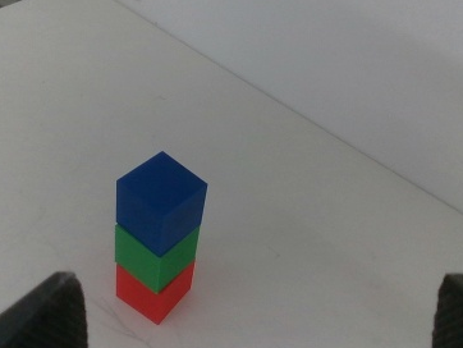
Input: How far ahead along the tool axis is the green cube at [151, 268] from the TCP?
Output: 0.307 m
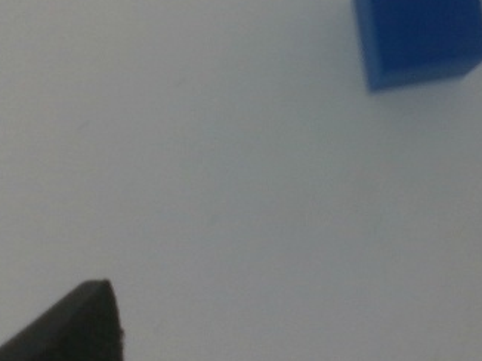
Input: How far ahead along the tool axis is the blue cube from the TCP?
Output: 0.196 m
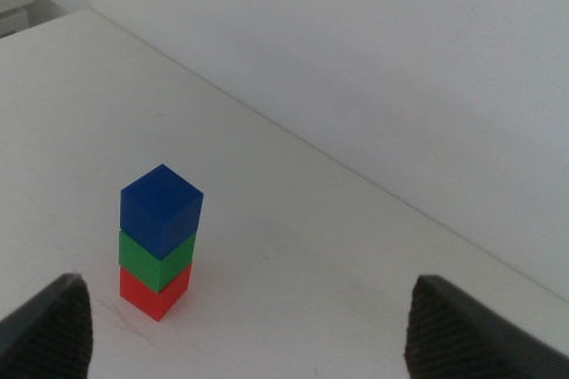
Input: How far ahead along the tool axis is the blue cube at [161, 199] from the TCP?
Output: 0.295 m
